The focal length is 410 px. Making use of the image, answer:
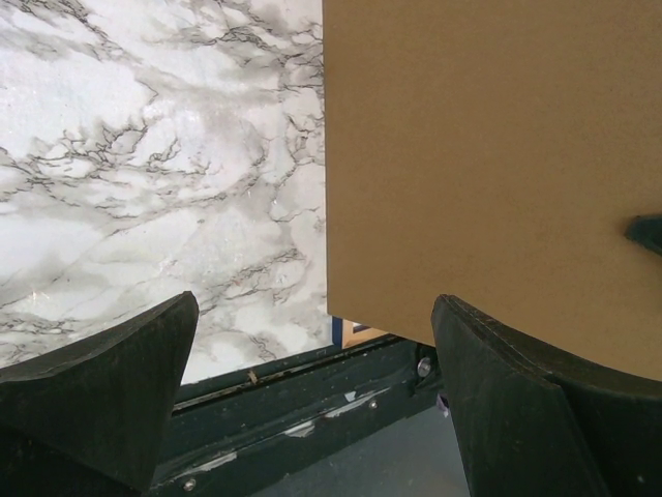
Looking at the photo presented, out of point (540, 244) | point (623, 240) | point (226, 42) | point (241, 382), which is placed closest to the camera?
point (623, 240)

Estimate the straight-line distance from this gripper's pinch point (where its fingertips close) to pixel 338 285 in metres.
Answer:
0.29

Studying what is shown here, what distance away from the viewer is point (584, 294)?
280 mm

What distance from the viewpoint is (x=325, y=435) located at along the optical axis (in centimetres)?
48.9

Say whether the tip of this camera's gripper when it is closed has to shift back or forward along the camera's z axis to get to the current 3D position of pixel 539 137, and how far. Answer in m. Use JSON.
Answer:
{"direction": "forward", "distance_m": 0.131}

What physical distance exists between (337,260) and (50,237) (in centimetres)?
25.2

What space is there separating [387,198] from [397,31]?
0.14 metres

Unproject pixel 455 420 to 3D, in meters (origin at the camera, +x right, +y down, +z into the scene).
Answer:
(0.037, 0.051, 0.123)

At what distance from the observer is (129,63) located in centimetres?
29.4

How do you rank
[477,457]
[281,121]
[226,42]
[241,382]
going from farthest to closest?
[241,382], [281,121], [226,42], [477,457]

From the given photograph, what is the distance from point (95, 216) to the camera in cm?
30.0

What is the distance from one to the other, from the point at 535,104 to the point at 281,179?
8.73 inches

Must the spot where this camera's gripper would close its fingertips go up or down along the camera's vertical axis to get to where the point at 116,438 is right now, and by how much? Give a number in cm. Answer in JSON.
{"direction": "down", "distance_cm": 2.4}

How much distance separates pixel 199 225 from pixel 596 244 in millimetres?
304

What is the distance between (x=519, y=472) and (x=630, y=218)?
23.9 centimetres

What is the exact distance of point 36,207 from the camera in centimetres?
27.7

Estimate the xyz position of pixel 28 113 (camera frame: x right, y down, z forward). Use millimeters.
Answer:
(-202, -92, 265)

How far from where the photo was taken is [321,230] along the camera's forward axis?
43.0cm

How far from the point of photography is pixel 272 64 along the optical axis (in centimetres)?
36.1

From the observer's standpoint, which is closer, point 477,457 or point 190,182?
point 477,457

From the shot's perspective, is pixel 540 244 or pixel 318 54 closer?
pixel 540 244

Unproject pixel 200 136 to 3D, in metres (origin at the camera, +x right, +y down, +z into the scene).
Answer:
(-0.111, -0.097, 0.335)

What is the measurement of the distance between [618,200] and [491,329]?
216 millimetres

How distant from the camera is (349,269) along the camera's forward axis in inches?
16.57

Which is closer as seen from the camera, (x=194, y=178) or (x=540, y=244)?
(x=540, y=244)

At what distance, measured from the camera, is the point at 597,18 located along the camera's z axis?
9.71 inches

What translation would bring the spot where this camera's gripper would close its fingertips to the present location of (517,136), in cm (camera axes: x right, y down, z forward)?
(13.9, -10.3, 14.0)
